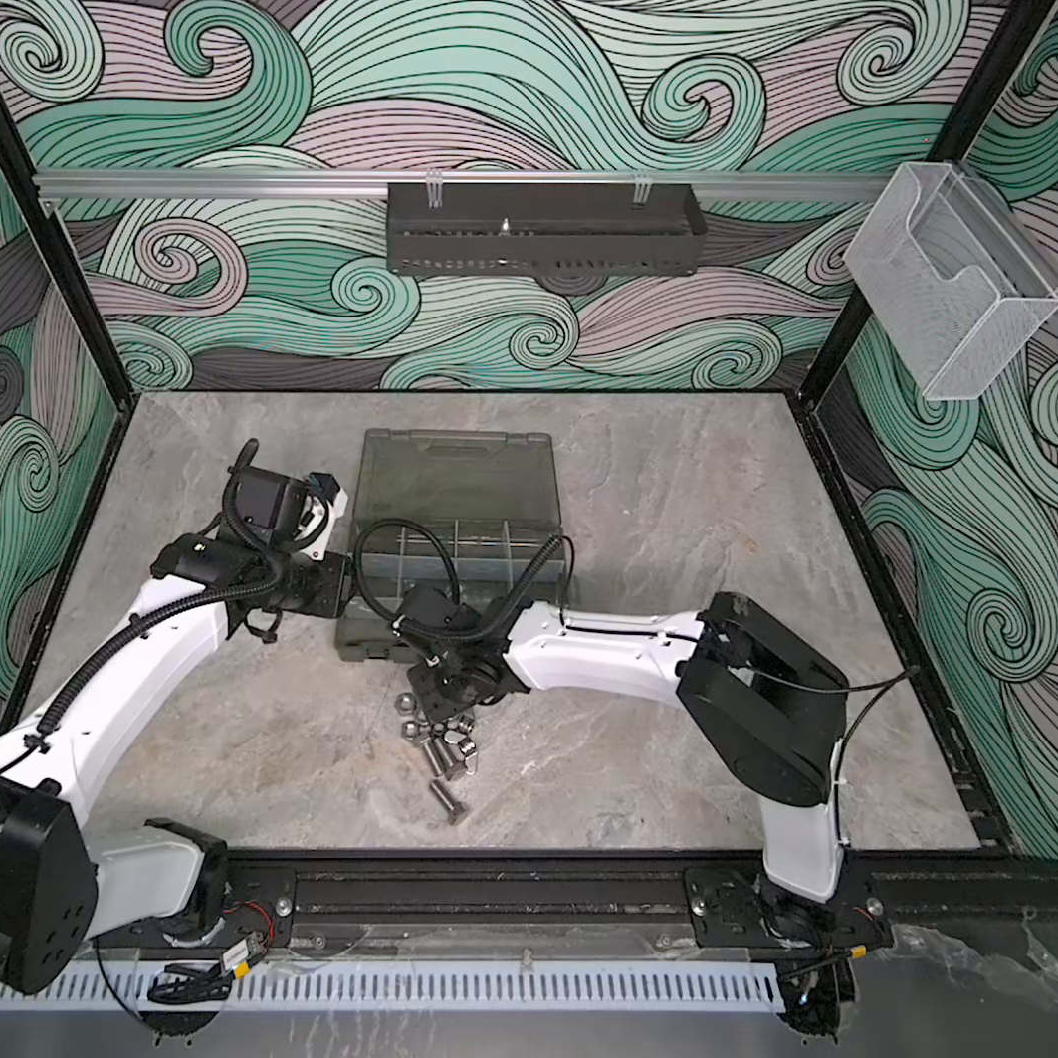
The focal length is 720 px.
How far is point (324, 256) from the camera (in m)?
1.080
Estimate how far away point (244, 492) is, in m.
0.645
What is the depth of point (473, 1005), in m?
0.701
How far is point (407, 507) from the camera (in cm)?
109.2
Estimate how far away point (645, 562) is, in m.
1.029
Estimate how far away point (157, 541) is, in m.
1.047
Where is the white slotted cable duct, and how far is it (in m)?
(731, 987), 0.709 m
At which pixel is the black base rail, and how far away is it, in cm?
(930, 899), 75.4 cm
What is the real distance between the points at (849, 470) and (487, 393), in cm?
60.5
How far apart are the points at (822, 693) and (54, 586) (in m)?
0.994
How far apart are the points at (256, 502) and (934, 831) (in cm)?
82.1
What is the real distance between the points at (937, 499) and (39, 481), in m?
1.248
